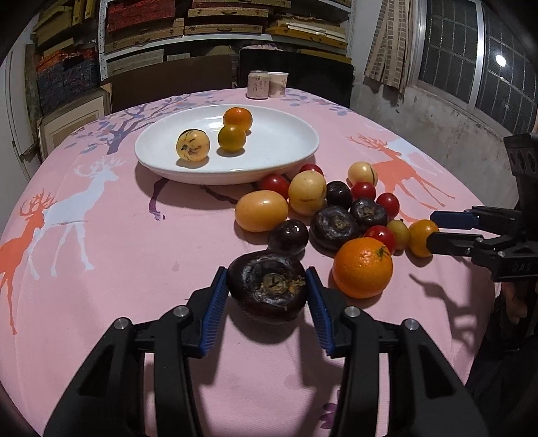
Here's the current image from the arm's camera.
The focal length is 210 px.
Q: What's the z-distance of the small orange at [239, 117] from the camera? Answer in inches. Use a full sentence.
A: The z-distance from the camera to the small orange at [239, 117] is 11.1 in.
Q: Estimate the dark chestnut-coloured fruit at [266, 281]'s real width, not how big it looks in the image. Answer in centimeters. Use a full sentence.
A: The breadth of the dark chestnut-coloured fruit at [266, 281] is about 4.1 cm.
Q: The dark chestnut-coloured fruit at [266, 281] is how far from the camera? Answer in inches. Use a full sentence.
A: The dark chestnut-coloured fruit at [266, 281] sits 4.2 in from the camera.
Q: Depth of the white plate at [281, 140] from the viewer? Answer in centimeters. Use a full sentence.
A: From where the picture was taken, the white plate at [281, 140] is about 30.2 cm away.
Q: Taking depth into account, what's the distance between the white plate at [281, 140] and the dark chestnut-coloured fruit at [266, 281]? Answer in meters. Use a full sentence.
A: Going straight from the white plate at [281, 140] to the dark chestnut-coloured fruit at [266, 281] covers 0.253 m.
